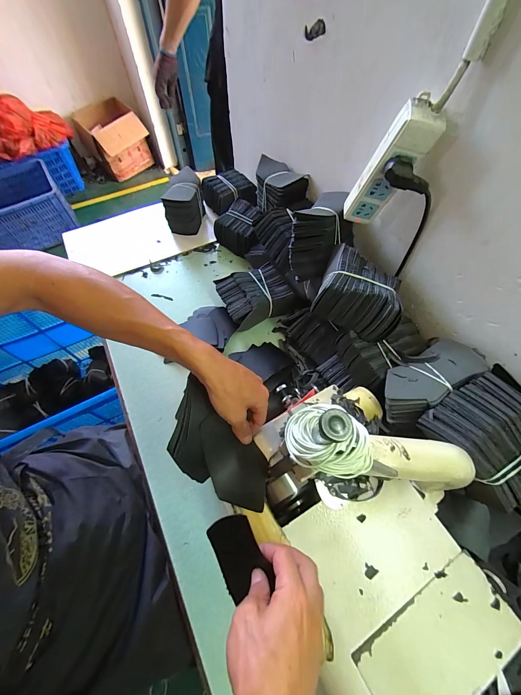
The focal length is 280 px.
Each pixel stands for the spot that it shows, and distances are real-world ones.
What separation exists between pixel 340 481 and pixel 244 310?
0.377m

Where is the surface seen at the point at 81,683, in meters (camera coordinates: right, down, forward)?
(-0.216, 0.407, 0.343)

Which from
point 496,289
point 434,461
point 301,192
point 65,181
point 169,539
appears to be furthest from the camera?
point 65,181

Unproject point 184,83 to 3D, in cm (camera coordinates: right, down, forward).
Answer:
(-47.5, -163.9, 176.2)

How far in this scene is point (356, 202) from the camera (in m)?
0.457

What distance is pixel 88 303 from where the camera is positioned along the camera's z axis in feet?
1.034

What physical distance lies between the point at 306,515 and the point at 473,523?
0.940 feet

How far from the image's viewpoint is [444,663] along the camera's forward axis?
0.297m

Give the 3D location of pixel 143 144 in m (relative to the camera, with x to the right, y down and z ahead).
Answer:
(-0.904, -1.561, 2.183)

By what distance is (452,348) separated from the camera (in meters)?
0.430

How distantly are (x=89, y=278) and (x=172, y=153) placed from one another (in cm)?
241.3

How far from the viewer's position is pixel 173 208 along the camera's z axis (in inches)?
28.98

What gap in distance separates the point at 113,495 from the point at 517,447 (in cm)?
57.8

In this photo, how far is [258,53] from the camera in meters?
0.654

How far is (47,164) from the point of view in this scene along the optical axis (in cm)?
200.8

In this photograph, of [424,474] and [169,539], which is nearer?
[424,474]

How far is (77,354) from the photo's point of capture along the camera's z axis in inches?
57.41

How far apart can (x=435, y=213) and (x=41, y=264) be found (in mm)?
510

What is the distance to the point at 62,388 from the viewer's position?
1.348m

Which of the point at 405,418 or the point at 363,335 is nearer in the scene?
the point at 405,418

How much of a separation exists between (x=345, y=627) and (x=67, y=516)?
0.362 meters

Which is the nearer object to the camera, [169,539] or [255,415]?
[255,415]

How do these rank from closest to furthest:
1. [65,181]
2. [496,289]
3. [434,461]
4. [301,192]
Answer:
[434,461]
[496,289]
[301,192]
[65,181]
